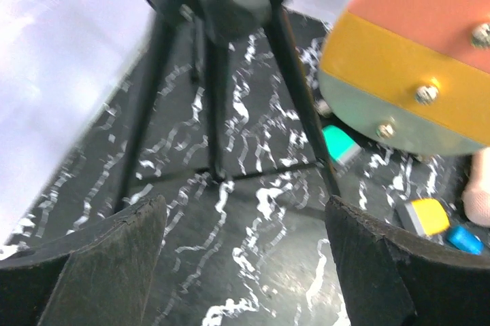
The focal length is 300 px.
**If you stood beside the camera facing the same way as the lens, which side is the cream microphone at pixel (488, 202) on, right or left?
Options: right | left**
right

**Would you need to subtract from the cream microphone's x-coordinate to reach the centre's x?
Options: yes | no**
yes

